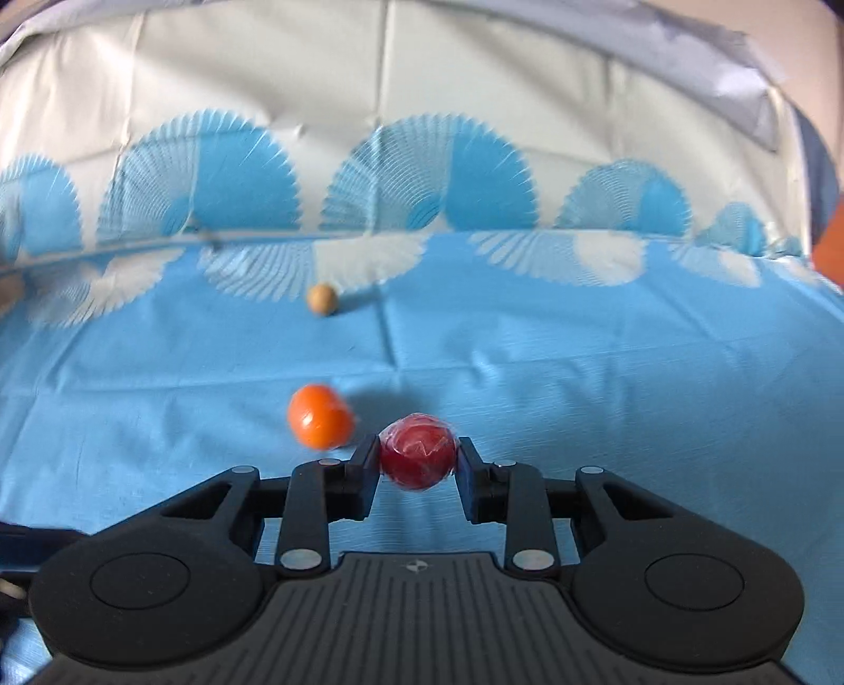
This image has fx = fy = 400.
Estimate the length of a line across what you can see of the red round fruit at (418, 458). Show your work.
Physical size: about 2.7 cm
Edge pixels: (417, 413), (419, 490)
Size in the image = sqrt((419 - 417)^2 + (490 - 413)^2) = 77 px
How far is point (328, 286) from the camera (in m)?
0.31
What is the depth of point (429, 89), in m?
0.39
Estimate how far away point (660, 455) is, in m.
0.21
